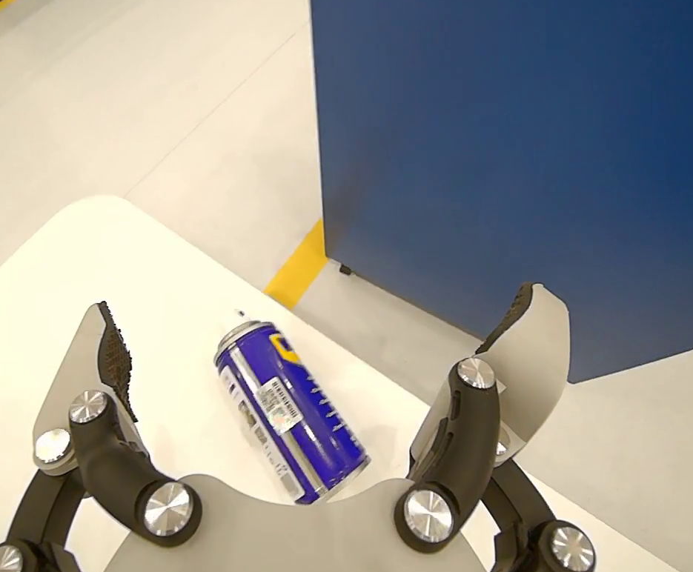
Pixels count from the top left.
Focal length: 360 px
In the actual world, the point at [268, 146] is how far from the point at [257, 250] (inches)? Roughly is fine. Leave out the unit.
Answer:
15
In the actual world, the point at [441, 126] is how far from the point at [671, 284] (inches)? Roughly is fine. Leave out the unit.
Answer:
13
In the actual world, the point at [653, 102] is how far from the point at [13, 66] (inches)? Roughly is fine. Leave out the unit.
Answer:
83
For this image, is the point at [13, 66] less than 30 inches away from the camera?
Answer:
no
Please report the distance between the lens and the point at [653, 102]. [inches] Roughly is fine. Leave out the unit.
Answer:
11
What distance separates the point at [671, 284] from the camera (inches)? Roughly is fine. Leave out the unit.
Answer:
17
